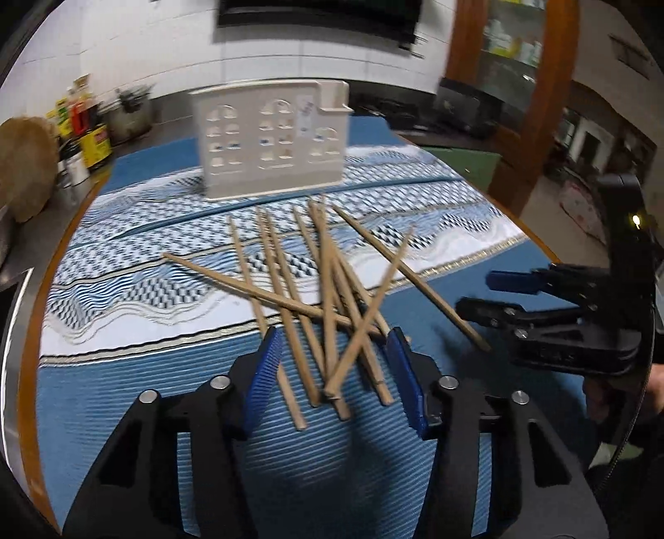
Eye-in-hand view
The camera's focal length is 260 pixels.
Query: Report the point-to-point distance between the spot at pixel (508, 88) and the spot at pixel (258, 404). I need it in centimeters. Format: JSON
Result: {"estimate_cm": 150.9}
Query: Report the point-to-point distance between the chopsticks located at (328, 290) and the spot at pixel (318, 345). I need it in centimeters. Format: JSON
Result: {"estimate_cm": 4.5}
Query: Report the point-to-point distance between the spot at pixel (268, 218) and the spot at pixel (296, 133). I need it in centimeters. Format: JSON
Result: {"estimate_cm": 10.7}
